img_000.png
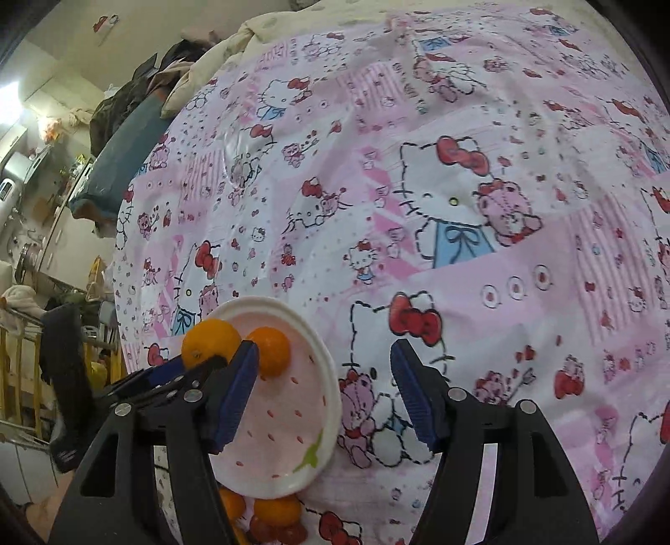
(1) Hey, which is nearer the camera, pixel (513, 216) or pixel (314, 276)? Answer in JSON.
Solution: {"result": "pixel (513, 216)"}
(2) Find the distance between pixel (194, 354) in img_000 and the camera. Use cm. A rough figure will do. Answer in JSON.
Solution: {"result_cm": 21}
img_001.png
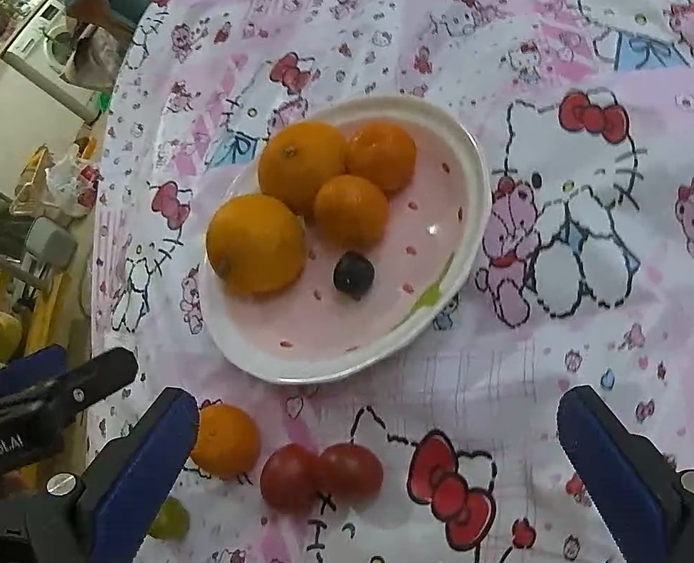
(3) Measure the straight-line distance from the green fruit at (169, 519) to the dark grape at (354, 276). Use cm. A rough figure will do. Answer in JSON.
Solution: {"result_cm": 19}
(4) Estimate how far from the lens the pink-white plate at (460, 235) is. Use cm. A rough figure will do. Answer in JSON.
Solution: {"result_cm": 22}
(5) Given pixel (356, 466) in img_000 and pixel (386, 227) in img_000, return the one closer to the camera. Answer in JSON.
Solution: {"result": "pixel (356, 466) in img_000"}
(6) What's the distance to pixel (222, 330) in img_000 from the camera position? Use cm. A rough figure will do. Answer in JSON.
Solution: {"result_cm": 23}
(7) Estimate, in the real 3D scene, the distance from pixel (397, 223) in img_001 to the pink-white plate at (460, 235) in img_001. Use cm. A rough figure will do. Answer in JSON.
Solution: {"result_cm": 5}
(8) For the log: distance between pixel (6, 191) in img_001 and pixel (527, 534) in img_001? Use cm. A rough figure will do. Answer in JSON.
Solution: {"result_cm": 260}
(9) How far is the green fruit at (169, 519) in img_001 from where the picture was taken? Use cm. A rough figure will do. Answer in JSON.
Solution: {"result_cm": 23}
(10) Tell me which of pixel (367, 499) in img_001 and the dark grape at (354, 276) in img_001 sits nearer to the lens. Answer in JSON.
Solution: {"result": "pixel (367, 499) in img_001"}
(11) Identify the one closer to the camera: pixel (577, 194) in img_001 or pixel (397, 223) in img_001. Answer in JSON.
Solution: {"result": "pixel (577, 194) in img_001"}
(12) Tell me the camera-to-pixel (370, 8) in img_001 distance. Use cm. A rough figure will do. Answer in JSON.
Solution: {"result_cm": 33}
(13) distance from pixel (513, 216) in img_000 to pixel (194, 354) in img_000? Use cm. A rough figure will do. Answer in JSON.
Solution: {"result_cm": 29}
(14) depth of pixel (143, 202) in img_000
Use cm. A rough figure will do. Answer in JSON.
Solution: {"result_cm": 38}
